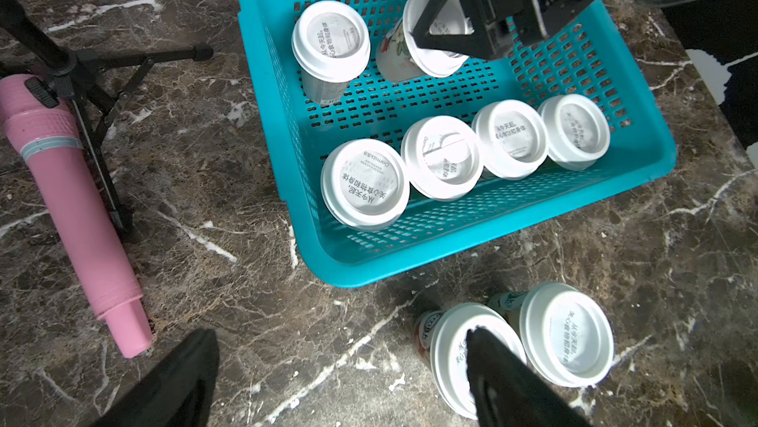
How much more must the gripper move forward for its fingers to be level with the black tripod stand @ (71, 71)?

15.5 centimeters.

Robot hand: nearer to the pink slim bottle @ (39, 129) or to the cup @ (329, 35)?

The cup.

The gripper needs to line up with the black tripod stand; what side-to-side move does that take?

Left by 19.4 centimeters.

Where is the black tripod stand vertically relative to where my hand is pointing, in the wrist camera image?

Up by 5.9 centimeters.

